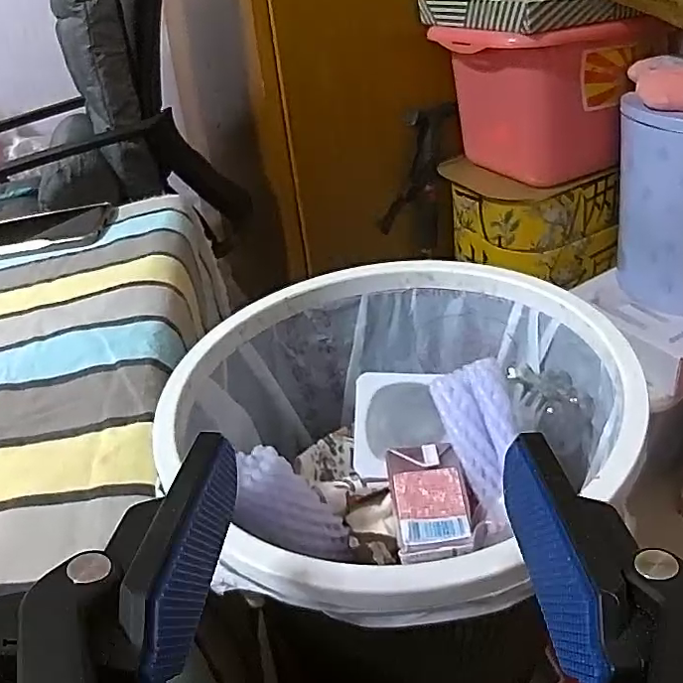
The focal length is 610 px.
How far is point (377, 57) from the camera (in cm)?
77.7
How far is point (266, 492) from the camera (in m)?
0.28
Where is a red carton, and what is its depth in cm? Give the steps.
Location: (428, 503)
Endpoints: (394, 507), (471, 495)
Apparent size = √((471 - 394)² + (507 - 495)²) = 78 px
Physical size ≈ 3.6 cm
Distance = focal length × physical size / apparent size = 610 × 3.6 / 78 = 28.2 cm
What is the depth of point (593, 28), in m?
0.64
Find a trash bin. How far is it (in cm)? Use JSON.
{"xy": [626, 464], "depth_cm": 21.9}
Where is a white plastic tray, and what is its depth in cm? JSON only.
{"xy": [393, 409], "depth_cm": 34.3}
